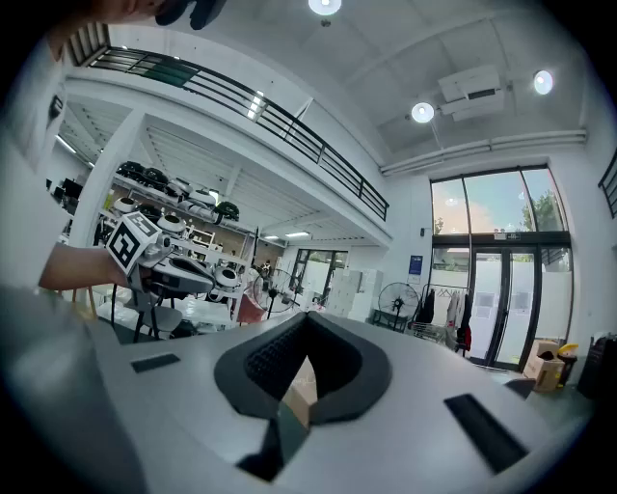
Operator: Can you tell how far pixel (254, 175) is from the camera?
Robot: 2.46 meters
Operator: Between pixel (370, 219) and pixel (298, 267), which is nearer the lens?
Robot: Pixel (370, 219)
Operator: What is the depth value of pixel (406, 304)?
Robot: 2.85 meters
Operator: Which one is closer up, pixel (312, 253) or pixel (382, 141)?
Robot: Pixel (382, 141)
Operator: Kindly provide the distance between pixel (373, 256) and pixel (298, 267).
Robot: 3.40 meters
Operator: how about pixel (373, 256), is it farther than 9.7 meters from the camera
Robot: No
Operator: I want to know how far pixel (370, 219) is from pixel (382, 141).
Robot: 3.15 meters
